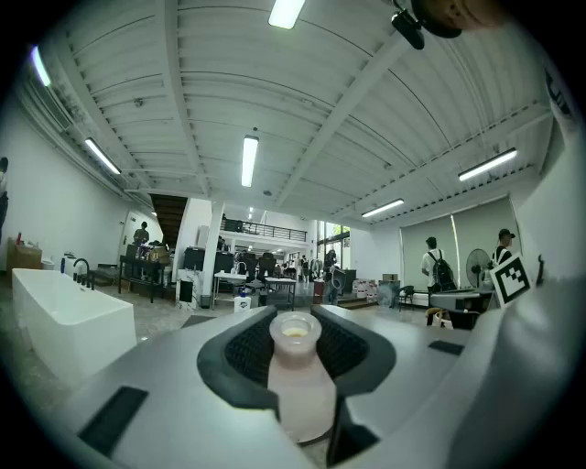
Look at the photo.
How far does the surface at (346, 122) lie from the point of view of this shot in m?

about 1.53 metres

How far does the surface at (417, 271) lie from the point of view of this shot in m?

about 3.75 metres

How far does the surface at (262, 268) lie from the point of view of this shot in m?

about 4.13 metres

